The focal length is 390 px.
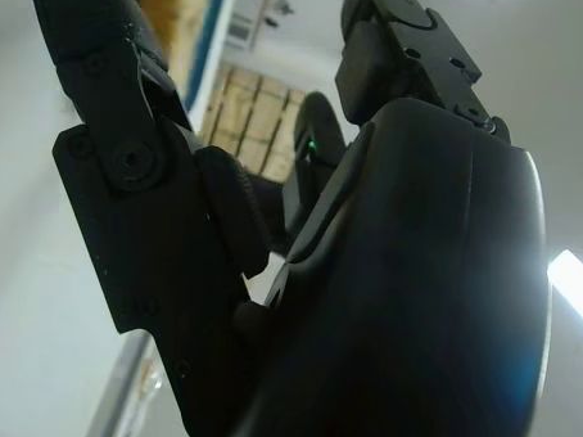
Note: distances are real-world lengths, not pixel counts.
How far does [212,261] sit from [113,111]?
3.5 centimetres

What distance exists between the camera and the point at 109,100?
0.233 ft

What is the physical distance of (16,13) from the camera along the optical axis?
0.104 metres

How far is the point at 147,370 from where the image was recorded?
1654 mm

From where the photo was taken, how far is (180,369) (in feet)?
0.243

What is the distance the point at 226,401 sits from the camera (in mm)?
73

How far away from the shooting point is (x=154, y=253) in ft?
0.241

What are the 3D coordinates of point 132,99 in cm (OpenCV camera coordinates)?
(-3.1, -2.3, 7.2)

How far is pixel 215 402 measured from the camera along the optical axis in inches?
2.91

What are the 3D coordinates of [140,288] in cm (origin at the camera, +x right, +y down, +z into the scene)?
(-2.9, 1.3, 7.4)

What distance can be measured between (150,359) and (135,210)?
6.019 feet

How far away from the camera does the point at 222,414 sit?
0.239ft

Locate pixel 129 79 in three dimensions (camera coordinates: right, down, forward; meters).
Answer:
(-0.032, -0.027, 0.071)

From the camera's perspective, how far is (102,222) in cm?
7.3
